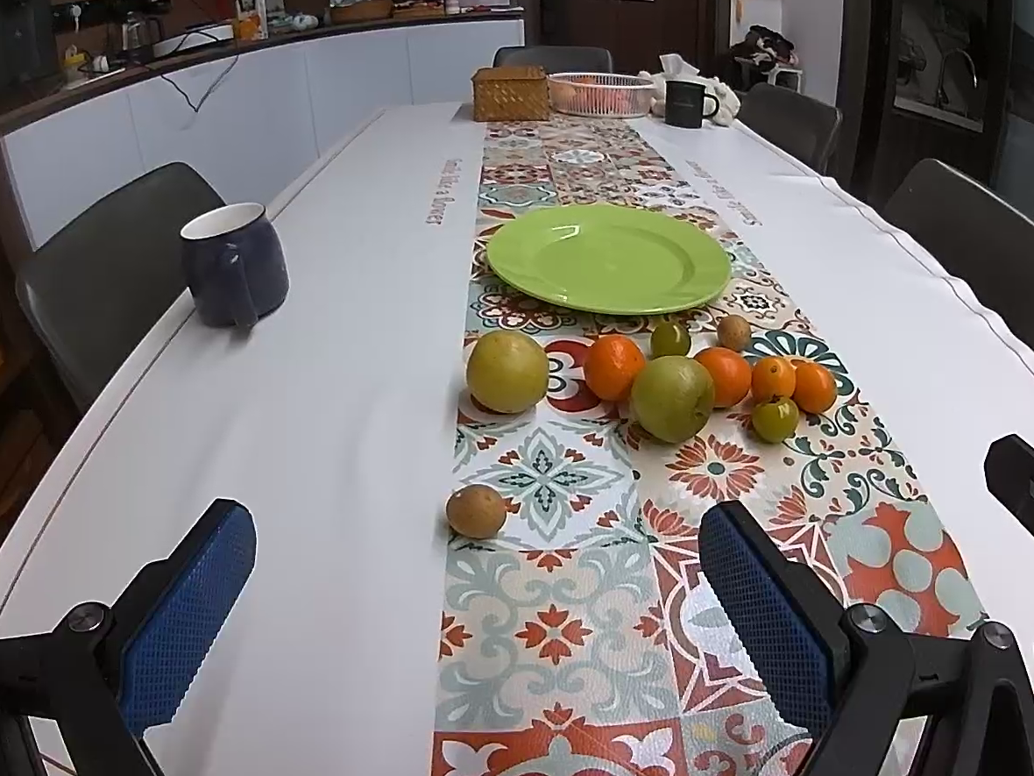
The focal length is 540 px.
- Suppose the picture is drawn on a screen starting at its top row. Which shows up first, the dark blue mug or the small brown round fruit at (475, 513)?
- The dark blue mug
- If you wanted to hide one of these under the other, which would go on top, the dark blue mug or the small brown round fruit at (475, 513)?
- The dark blue mug
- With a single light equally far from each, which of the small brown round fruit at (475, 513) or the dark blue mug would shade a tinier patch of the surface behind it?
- The small brown round fruit
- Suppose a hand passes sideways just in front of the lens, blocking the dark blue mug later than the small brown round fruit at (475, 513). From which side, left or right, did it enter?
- Right
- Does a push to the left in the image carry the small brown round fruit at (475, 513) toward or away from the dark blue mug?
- Toward
